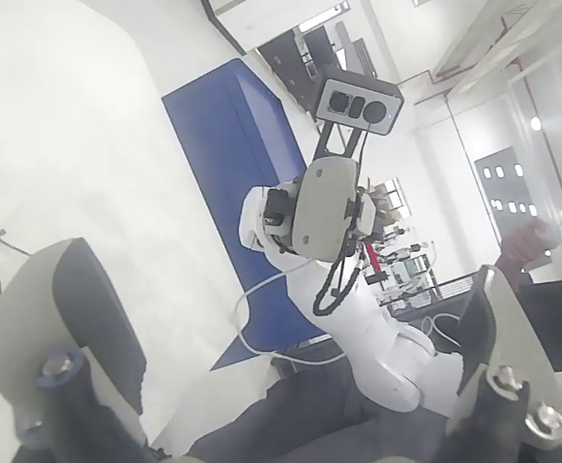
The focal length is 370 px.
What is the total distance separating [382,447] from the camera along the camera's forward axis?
67.3cm

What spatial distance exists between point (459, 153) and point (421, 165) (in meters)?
0.619

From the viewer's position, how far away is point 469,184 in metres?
5.987

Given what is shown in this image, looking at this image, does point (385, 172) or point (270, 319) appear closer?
point (270, 319)

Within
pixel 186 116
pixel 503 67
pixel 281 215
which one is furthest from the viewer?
pixel 503 67

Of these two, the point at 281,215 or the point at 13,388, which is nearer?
the point at 13,388

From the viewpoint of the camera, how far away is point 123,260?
45.6cm

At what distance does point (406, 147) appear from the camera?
246.40 inches

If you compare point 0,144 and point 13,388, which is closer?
point 13,388

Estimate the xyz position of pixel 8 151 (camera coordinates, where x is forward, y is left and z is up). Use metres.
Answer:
(0.364, 0.264, 0.077)

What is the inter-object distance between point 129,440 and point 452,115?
692.2 cm

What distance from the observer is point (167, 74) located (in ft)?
9.350

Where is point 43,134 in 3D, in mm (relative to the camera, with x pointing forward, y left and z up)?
(418, 263, 108)

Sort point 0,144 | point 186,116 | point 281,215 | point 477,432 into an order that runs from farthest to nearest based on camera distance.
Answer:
point 186,116, point 0,144, point 281,215, point 477,432

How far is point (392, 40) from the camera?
5.914 meters

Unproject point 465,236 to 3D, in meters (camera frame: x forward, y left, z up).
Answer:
(5.963, -3.010, -0.078)

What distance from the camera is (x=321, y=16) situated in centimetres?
552.9

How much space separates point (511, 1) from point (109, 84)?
21.023 ft

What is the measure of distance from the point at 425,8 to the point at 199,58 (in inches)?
155.89

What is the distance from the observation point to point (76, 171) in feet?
1.452

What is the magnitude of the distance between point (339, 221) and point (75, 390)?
0.158 metres

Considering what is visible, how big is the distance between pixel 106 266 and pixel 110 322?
1.187 feet

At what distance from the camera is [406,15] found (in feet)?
18.848
